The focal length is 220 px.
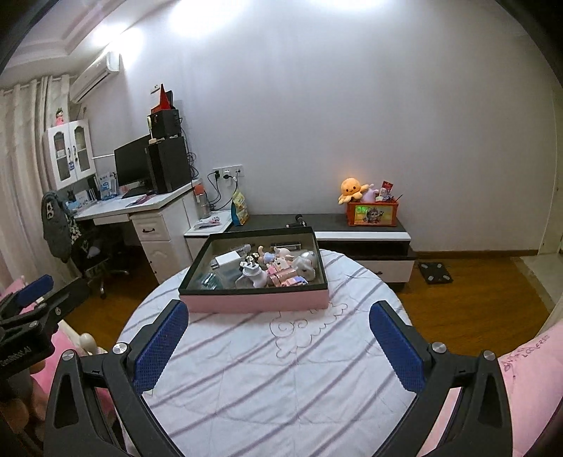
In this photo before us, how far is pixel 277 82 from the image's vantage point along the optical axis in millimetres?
1155

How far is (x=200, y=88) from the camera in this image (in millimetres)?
1232

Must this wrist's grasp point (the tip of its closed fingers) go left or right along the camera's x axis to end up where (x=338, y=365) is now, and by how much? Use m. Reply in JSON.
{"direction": "right", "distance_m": 0.088}

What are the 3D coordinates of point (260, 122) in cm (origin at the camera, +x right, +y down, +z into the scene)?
(-11.3, -80.1, 131.3)

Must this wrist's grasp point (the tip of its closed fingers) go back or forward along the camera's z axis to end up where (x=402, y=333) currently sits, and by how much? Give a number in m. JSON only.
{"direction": "back", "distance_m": 0.055}

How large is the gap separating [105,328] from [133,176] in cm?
125.6

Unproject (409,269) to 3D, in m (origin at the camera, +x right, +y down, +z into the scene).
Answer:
(0.843, 0.180, 1.188)

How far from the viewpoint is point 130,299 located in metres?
1.451

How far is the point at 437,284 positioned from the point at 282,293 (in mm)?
1479

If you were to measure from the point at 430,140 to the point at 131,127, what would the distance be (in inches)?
95.86

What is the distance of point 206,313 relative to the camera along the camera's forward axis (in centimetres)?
39.2

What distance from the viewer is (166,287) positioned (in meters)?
0.468

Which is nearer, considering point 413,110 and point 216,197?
point 413,110

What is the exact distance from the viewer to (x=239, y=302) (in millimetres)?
375

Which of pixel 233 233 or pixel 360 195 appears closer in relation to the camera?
pixel 233 233

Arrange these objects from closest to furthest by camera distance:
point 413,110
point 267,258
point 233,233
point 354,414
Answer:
point 354,414
point 267,258
point 233,233
point 413,110

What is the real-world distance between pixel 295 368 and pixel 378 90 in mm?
1545

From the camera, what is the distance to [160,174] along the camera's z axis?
1254mm

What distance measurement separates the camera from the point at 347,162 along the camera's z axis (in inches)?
52.67

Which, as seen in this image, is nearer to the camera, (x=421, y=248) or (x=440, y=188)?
(x=440, y=188)

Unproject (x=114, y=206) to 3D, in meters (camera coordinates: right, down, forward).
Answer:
(-1.274, -0.275, 1.343)

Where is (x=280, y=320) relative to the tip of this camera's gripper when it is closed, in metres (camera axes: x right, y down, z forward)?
(0.006, 0.103, 0.236)

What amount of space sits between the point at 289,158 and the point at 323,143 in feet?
0.845

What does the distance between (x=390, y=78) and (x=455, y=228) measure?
1.268 meters

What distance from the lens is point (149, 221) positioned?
1196mm

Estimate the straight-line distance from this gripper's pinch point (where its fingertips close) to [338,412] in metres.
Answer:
0.210

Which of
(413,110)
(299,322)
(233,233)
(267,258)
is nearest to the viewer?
(299,322)
